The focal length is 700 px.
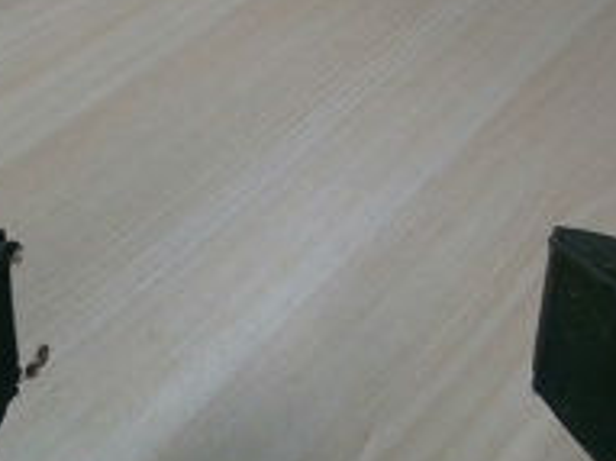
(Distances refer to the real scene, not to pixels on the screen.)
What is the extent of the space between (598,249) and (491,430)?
0.262ft

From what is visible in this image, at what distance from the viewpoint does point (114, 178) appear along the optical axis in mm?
173

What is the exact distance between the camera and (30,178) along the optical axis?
170mm

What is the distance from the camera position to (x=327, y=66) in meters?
0.204

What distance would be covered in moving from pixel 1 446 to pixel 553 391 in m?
0.104

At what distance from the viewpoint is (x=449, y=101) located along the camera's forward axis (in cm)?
20.2

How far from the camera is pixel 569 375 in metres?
0.085

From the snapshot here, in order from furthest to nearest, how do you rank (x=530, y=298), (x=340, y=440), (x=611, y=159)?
(x=611, y=159) → (x=530, y=298) → (x=340, y=440)

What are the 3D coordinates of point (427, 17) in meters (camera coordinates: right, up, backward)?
(0.036, 0.066, -0.221)

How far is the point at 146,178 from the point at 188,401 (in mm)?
59

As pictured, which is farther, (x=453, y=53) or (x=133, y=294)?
(x=453, y=53)

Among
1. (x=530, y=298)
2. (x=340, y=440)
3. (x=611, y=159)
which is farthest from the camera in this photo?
(x=611, y=159)

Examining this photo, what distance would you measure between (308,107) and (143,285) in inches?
2.75

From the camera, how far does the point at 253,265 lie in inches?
6.49

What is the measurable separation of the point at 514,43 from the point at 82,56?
0.423 feet

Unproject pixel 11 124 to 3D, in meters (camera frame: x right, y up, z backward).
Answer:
(-0.079, 0.028, -0.178)

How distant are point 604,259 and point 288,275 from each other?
9.3 cm

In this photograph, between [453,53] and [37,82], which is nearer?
[37,82]

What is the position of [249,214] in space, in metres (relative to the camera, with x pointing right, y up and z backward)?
(-0.015, 0.004, -0.172)

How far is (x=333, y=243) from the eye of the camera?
0.562 ft

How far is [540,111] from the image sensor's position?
204 millimetres

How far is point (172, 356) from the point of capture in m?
0.150
